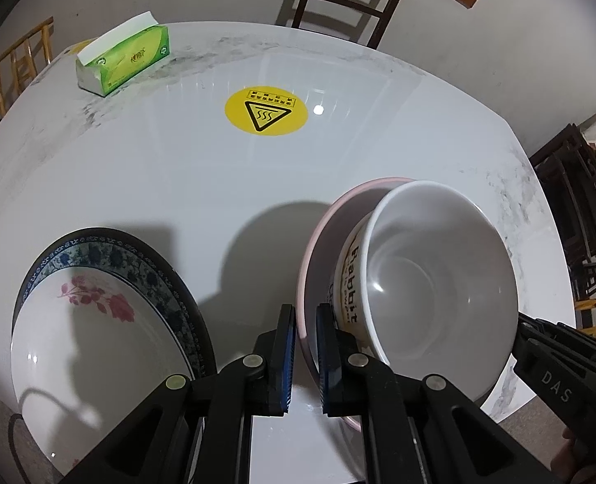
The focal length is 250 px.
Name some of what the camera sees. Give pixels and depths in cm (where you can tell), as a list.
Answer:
- white bowl (433, 276): 15.8 cm
- pink bowl (336, 222): 13.2 cm
- yellow heat-warning sticker (266, 111): 26.6 cm
- green tissue box (124, 58)

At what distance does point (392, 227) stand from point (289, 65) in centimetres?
32.5

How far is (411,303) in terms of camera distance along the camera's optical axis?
15.6 centimetres

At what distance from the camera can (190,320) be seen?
0.144 m

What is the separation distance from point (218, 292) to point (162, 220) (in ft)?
0.260

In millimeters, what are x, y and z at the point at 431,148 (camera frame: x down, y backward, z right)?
(-137, -313, 192)

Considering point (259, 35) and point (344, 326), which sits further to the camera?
point (259, 35)

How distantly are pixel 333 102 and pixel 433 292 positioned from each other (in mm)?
270

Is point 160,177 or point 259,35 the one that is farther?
point 259,35

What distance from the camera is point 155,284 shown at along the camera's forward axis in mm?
152

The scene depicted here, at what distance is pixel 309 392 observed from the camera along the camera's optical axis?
165 millimetres

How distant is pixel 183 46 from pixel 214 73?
133mm

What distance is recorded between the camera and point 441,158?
12.21 inches

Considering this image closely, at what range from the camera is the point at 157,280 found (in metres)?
0.152

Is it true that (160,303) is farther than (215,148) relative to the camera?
No

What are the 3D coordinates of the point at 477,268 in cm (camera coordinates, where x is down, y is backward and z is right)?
(1.7, -13.7, 11.9)

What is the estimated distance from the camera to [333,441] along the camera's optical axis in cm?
15.2

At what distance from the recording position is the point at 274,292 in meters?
0.190
